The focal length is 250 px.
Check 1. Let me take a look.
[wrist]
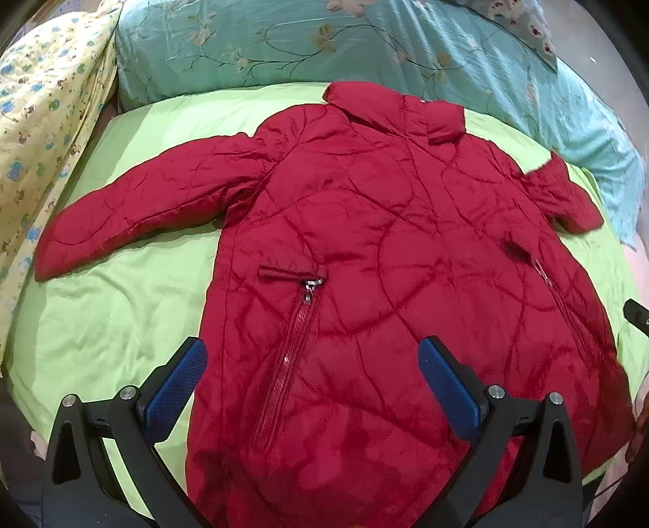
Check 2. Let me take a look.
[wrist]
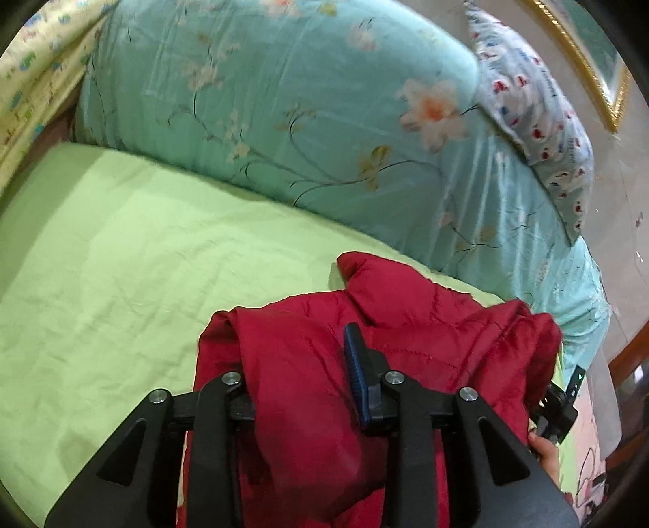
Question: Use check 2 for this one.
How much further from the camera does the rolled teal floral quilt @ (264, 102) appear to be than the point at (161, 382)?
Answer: Approx. 2.8 inches

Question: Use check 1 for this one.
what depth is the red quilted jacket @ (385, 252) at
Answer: Approx. 8.7 inches

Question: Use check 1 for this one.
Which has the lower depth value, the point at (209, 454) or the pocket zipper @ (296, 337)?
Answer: The point at (209, 454)

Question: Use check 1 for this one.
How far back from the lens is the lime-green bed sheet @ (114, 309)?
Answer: Approx. 8.4 inches

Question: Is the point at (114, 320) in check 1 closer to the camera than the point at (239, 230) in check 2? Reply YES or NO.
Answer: YES

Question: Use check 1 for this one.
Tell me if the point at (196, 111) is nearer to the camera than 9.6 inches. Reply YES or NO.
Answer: NO

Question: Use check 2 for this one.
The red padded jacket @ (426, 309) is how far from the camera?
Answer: Approx. 11.7 inches

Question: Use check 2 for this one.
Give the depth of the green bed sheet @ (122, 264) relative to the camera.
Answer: Approx. 8.7 inches

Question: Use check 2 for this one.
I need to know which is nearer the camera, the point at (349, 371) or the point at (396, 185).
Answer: The point at (349, 371)

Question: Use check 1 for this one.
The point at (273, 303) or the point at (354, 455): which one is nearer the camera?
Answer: The point at (354, 455)

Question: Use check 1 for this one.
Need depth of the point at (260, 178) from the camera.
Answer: Approx. 10.2 inches

